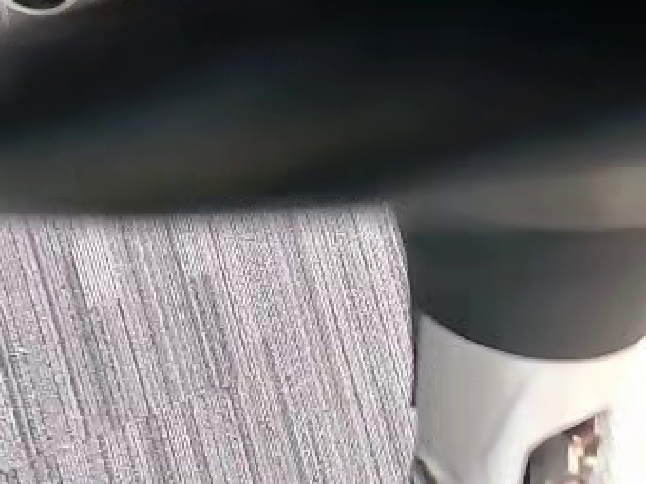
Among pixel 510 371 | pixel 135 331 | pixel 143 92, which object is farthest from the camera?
pixel 135 331

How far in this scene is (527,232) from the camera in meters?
0.07

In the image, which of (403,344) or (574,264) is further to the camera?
(403,344)

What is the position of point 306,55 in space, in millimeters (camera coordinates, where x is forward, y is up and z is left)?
(56, 18, 2)

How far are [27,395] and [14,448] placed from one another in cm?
5.2

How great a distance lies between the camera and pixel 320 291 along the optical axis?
723 millimetres

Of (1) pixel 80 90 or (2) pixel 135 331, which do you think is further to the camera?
(2) pixel 135 331

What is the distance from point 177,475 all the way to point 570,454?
0.58m

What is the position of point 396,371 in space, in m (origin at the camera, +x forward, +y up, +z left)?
(0.770, -0.171, -0.094)

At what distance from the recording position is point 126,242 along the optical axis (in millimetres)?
600

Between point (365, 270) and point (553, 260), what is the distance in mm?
694

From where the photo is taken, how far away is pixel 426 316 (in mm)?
87

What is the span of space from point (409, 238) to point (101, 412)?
57.1cm

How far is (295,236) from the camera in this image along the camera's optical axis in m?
0.71

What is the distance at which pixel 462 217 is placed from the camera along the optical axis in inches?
2.62

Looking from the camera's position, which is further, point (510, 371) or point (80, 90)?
point (510, 371)

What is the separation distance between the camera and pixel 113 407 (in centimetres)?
56.9

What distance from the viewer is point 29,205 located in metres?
0.10

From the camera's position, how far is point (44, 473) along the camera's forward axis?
1.717 ft

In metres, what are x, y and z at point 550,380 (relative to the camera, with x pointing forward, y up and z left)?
(0.085, -0.020, -0.031)

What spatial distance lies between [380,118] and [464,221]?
0.064ft

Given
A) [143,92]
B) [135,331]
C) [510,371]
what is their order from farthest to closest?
1. [135,331]
2. [510,371]
3. [143,92]

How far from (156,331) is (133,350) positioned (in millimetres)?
32
